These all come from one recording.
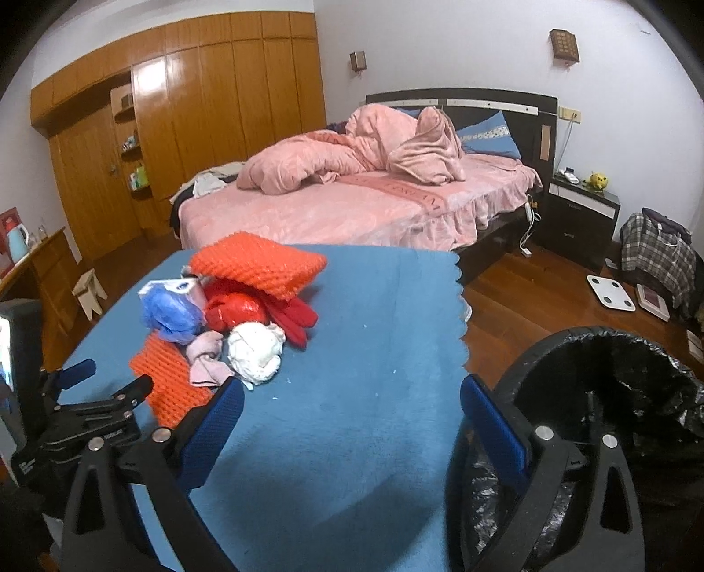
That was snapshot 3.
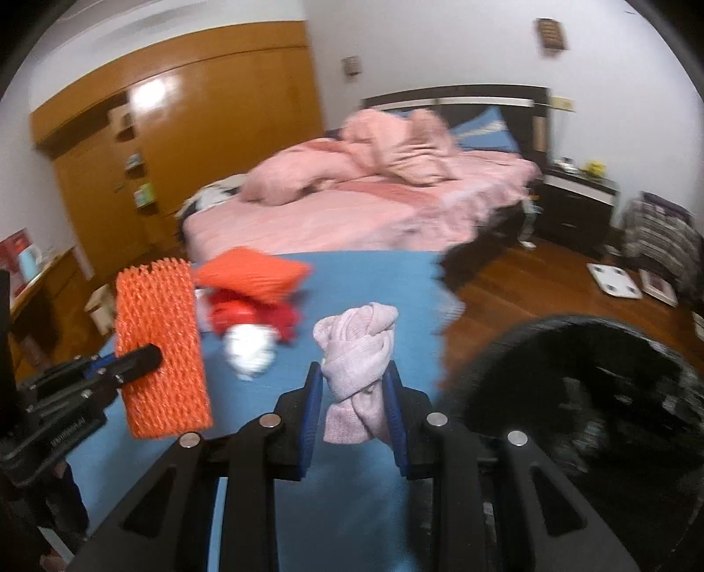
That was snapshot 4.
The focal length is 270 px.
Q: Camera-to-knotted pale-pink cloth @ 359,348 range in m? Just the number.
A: 0.114
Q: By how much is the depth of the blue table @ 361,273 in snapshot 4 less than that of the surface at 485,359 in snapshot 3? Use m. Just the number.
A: 0.428
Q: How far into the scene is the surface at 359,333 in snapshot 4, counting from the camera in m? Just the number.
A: 0.120
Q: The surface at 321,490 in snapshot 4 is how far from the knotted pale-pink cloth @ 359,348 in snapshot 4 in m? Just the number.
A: 0.142
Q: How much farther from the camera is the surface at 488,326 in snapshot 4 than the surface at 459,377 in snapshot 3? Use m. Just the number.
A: 0.718
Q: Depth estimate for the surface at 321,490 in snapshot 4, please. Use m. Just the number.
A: 0.172
